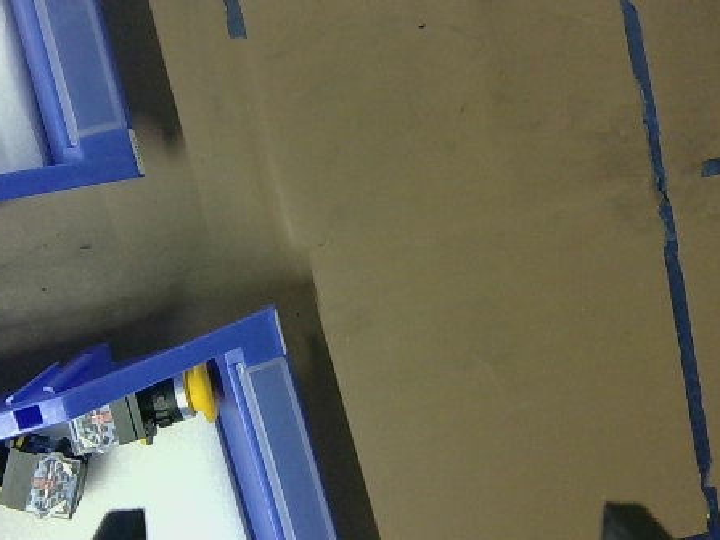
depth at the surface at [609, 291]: 477 millimetres
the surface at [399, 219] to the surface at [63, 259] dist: 203 millimetres
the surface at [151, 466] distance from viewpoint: 425 millimetres
